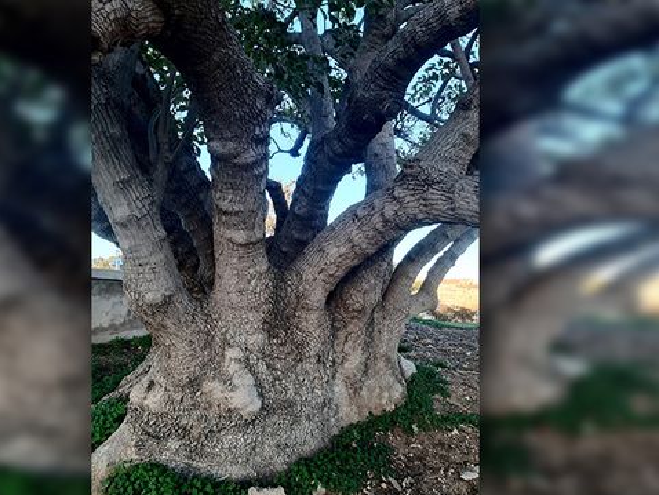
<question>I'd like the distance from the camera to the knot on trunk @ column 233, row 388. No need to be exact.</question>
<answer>Maybe 12 feet.</answer>
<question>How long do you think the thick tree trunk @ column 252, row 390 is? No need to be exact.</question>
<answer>7 feet, roughly.</answer>
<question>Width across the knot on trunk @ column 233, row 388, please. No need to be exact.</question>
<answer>My estimate is 1 foot.</answer>
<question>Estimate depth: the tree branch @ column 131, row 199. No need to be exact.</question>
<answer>Looks like 10 feet.</answer>
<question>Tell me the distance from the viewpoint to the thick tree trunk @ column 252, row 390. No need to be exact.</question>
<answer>12 feet, roughly.</answer>
